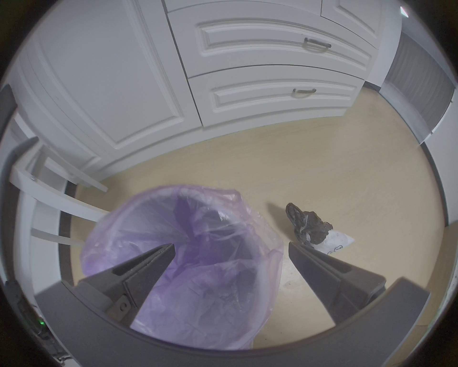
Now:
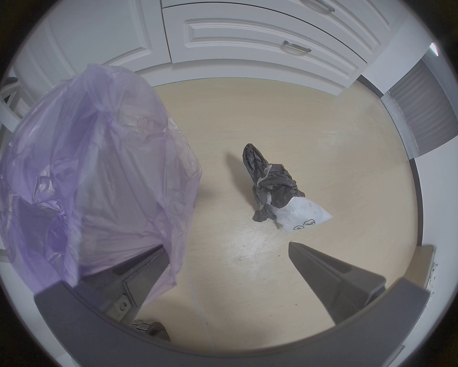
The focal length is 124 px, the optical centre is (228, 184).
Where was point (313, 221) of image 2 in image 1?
[341, 246]
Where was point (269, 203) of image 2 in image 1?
[308, 240]
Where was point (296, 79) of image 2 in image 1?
[306, 115]
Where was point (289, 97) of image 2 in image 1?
[304, 135]
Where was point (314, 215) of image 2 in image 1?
[342, 242]
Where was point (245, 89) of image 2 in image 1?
[267, 138]
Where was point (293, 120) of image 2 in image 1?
[312, 158]
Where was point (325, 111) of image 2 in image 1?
[336, 138]
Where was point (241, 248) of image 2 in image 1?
[289, 275]
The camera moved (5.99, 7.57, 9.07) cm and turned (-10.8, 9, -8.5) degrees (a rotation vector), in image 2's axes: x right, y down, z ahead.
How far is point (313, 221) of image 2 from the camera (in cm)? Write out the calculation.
Same point in image 1: (341, 246)
Lens distortion: too large to triangulate
Estimated depth ≈ 20.5 cm
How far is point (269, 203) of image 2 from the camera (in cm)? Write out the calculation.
Same point in image 1: (308, 240)
Lens distortion: too large to triangulate
Estimated depth ≈ 21.4 cm
